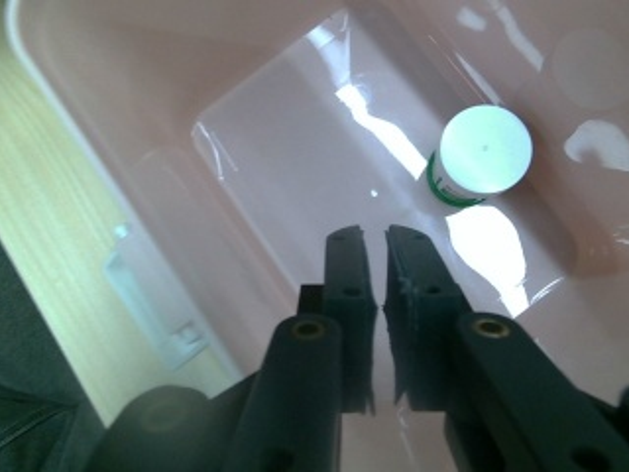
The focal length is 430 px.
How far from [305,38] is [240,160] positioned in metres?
0.083

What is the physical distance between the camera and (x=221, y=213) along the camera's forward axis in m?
0.257

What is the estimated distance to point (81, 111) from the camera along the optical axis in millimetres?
143

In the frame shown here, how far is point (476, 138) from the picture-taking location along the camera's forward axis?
18.3 centimetres

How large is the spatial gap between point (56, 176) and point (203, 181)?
96mm

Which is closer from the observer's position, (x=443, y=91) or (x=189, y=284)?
(x=189, y=284)

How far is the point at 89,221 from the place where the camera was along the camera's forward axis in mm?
269

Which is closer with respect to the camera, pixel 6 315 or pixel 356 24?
pixel 356 24

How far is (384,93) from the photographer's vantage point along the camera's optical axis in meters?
0.246

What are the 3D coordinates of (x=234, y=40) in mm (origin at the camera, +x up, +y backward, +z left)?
(103, -226, 41)

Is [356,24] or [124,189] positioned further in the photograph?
[356,24]

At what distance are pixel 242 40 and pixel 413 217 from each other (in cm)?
13.3

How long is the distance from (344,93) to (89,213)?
0.172m

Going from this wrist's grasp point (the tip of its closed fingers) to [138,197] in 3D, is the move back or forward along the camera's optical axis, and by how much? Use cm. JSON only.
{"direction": "forward", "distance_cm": 2.4}

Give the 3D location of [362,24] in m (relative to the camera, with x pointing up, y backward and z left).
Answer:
(0.125, -0.251, -0.029)

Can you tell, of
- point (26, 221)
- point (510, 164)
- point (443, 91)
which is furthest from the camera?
point (26, 221)

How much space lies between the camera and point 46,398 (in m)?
0.369

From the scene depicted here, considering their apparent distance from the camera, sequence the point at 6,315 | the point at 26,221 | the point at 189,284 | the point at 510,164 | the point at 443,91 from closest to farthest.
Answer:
the point at 189,284 → the point at 510,164 → the point at 443,91 → the point at 26,221 → the point at 6,315

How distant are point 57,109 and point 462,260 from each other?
0.196 meters

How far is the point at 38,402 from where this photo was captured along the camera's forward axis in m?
0.365

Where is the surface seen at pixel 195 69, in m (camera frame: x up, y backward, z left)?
(0.087, -0.227, 0.062)

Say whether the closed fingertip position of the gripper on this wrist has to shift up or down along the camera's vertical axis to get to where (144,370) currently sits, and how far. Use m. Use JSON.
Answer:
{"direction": "down", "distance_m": 0.073}

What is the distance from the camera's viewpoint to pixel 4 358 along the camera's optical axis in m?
0.349

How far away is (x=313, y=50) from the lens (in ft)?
0.833

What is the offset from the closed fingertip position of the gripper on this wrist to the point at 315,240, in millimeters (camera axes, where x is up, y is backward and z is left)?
(4, -135, 14)

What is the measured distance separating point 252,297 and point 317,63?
0.469 ft

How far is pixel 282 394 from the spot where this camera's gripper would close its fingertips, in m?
0.059
